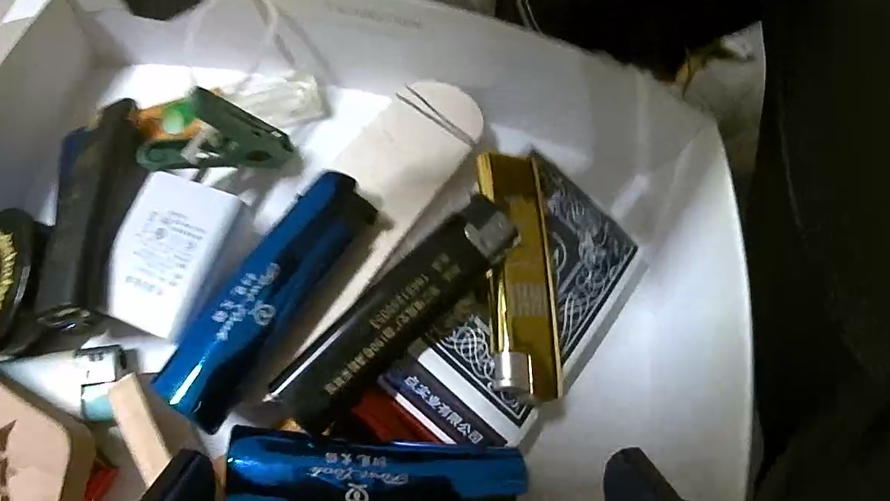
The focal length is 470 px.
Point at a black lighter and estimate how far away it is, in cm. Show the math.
Location: (331, 374)
Edge pixels: (289, 415), (501, 210)
Apparent span = √((501 - 289)² + (415 - 210)²) = 295 px
Actual span ≈ 7.7 cm
Depth = focal length · actual span / apparent span = 470 · 7.7 / 295 = 12.3 cm
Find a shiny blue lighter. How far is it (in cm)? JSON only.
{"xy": [221, 345], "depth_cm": 11.1}
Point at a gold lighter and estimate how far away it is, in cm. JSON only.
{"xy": [522, 284], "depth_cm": 12.8}
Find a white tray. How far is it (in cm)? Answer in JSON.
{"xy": [666, 383], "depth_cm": 15.2}
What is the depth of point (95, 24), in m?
0.133
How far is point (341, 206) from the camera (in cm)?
12.7
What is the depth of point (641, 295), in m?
0.162
